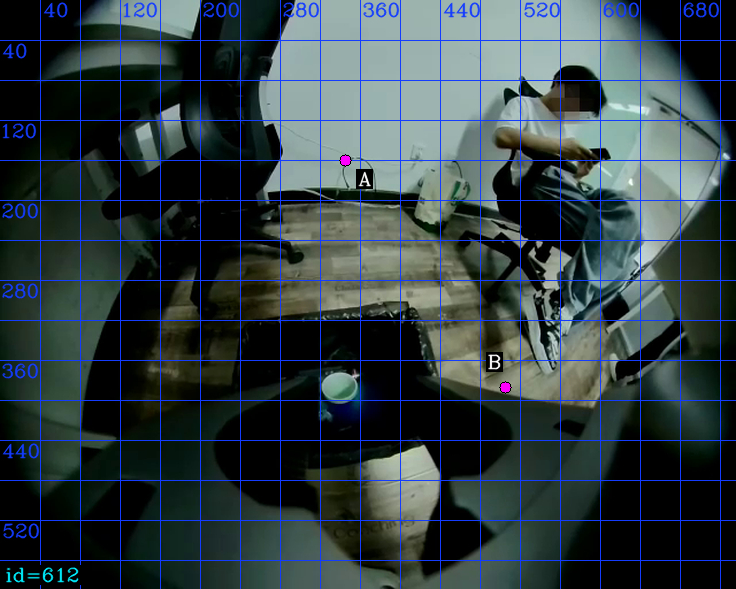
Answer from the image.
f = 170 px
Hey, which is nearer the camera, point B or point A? point B
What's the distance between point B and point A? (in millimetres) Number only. 1298
